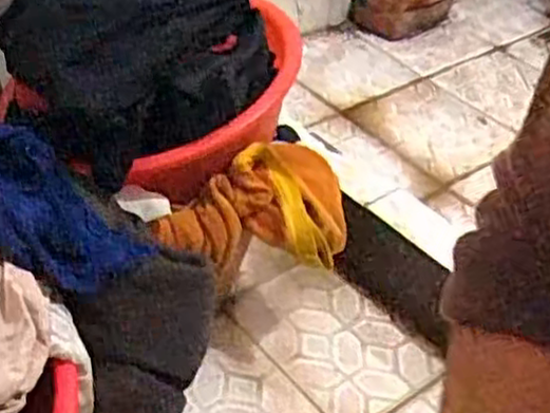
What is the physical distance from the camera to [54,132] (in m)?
0.854

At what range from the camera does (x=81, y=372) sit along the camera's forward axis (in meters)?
0.691

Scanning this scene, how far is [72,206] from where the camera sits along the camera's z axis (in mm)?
764

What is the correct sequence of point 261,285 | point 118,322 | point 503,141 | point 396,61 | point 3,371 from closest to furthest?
point 3,371, point 118,322, point 261,285, point 503,141, point 396,61

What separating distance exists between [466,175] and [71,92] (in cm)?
80.4

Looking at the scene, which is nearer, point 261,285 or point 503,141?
point 261,285

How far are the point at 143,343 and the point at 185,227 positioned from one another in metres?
0.186

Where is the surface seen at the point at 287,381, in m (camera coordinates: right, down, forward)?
(0.013, 0.224, 1.040)

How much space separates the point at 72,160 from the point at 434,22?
1.198m

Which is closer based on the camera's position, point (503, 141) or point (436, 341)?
point (436, 341)

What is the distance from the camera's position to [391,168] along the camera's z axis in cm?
141.3

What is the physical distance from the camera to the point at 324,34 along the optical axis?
1714mm

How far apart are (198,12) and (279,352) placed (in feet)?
1.501

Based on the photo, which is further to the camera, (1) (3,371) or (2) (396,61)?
(2) (396,61)

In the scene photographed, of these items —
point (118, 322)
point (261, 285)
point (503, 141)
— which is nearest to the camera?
point (118, 322)

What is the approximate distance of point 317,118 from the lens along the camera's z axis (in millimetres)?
1486

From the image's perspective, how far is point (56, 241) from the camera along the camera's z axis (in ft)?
2.308

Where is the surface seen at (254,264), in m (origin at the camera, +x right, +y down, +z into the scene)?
(-0.032, 0.086, 1.193)

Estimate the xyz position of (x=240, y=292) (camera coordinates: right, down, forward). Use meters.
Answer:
(-0.052, 0.122, 1.141)

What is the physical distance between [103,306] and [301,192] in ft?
1.013

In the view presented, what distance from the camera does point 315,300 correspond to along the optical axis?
1.154 m

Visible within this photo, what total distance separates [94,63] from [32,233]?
10.01 inches

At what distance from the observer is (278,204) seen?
3.003 ft
